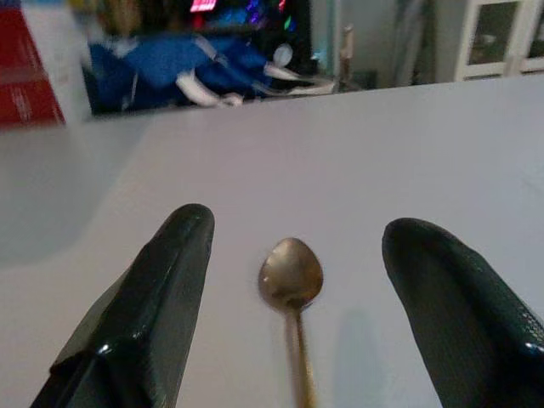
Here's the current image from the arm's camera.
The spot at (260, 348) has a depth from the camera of 19.3 cm.
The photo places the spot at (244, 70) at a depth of 81.4 cm.
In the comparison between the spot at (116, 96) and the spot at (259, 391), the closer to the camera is the spot at (259, 391).
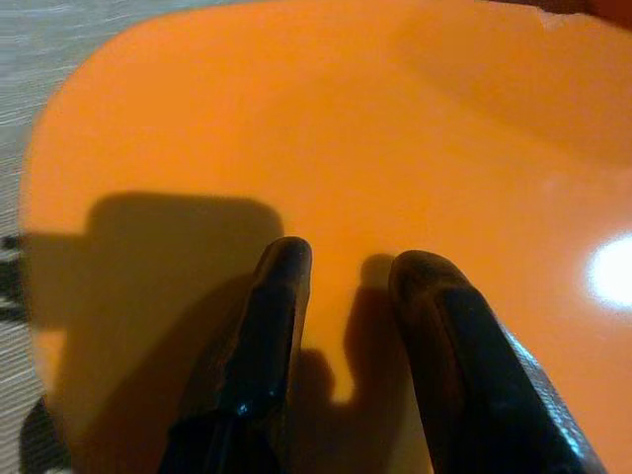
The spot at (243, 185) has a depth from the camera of 11.8 cm.
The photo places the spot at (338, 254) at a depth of 11.3 cm.
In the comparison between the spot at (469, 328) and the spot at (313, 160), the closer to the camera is the spot at (469, 328).
